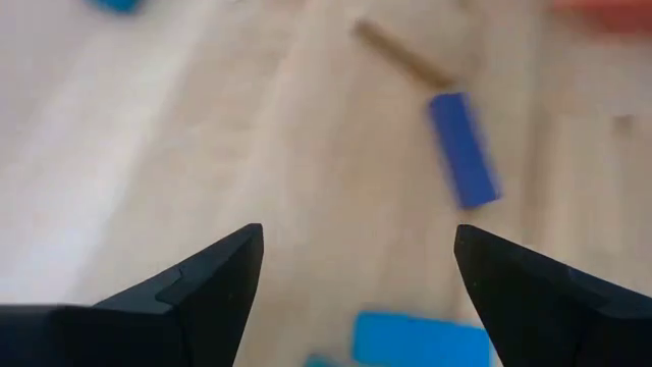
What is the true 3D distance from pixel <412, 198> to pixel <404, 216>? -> roughly 1.3 centimeters
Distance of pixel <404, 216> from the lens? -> Approximately 20.2 centimeters.
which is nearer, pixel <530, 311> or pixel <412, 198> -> Closer: pixel <530, 311>
